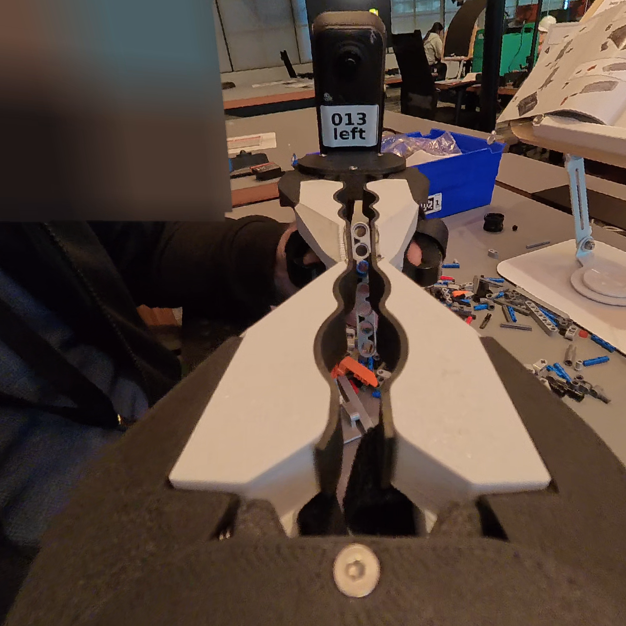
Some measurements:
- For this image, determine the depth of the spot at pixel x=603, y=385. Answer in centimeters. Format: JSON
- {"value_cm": 30.7}
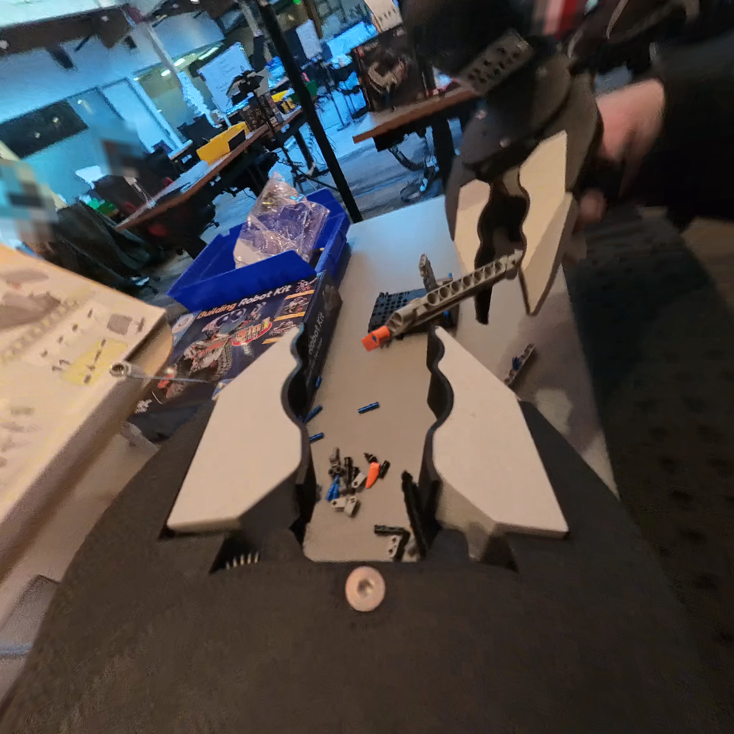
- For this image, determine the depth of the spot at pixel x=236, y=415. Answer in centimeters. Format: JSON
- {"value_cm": 8.7}
